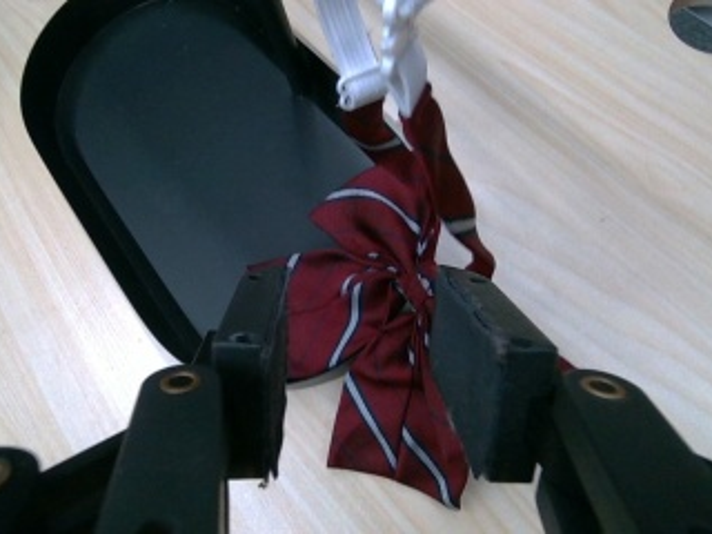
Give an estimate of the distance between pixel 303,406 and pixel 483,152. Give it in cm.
16.1cm
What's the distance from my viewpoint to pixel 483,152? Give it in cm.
26.2cm
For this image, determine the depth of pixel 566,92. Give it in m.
0.267m
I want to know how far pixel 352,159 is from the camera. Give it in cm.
26.8cm
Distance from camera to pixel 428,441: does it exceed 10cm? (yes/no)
yes
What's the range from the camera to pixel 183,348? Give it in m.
0.246m
